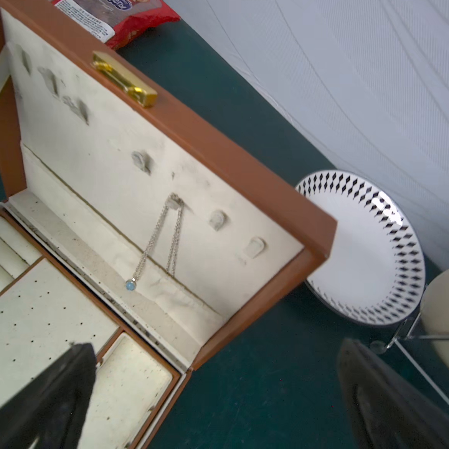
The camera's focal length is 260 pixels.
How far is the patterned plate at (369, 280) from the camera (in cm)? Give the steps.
Real size ≈ 20.5 cm
Edges: (354, 174), (371, 324)
Size in pixels = √((371 - 354)² + (324 - 174)²) = 151 px
Depth = focal length × real size / size in pixels = 260 × 20.5 / 151 = 35.3 cm
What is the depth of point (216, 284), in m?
0.189
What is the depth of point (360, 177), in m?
0.406
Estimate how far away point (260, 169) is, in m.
0.133
